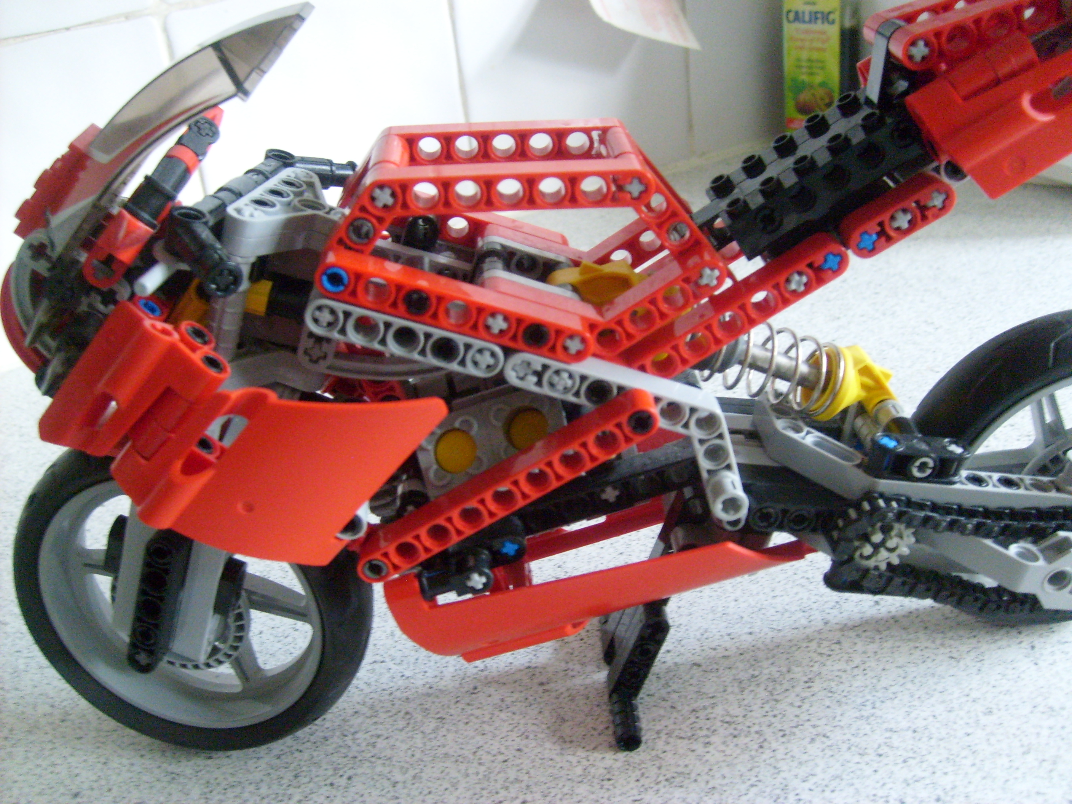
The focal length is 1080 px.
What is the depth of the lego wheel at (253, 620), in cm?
28.0
